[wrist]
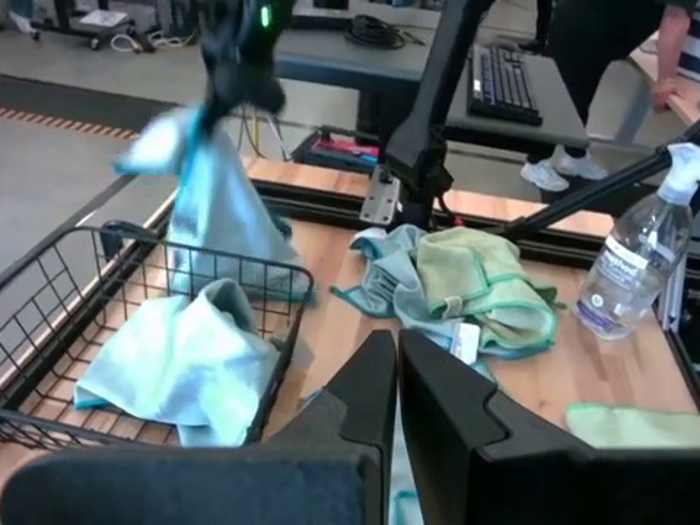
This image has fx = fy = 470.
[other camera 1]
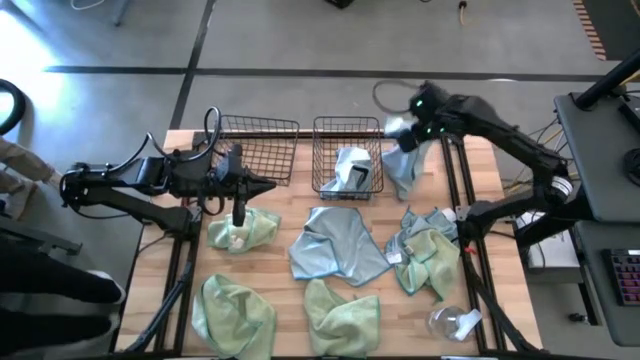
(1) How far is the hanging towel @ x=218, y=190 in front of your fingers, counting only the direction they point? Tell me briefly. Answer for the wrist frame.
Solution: 41.7 centimeters along the approach axis.
